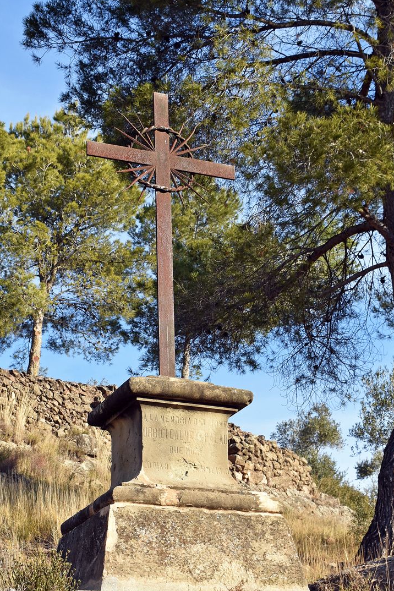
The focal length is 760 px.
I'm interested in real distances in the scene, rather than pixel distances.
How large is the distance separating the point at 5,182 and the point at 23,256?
2.08 m

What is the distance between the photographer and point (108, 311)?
18.3 m

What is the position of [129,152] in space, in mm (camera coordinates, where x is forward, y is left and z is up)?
(4766, 422, 884)

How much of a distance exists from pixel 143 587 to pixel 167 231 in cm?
213

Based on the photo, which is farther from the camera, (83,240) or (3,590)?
(83,240)

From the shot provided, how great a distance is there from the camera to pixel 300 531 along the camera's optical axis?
8.97 m

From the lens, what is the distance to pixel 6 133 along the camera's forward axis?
1726cm

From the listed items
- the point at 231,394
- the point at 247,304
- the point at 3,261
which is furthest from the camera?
the point at 3,261

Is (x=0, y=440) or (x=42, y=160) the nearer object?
(x=0, y=440)

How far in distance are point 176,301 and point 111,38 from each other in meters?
3.18

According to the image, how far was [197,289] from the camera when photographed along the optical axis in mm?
8431

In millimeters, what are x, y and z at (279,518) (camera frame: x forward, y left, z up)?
(4256, -462, -1250)

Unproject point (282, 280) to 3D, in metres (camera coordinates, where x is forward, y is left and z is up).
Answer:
(8.24, -0.92, 0.16)

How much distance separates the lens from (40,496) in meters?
6.54

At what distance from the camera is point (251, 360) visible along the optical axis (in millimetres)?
9292

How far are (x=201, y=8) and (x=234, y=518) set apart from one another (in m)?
6.03

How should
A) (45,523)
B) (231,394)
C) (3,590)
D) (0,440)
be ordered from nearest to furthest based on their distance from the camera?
(3,590) < (231,394) < (45,523) < (0,440)

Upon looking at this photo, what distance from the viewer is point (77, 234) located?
18.8m

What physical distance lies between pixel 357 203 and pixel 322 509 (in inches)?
377

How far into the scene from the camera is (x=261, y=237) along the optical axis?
7698mm

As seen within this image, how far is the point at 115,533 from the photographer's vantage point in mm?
3688

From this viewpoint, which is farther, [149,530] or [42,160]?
[42,160]

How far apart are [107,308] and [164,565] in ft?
48.6
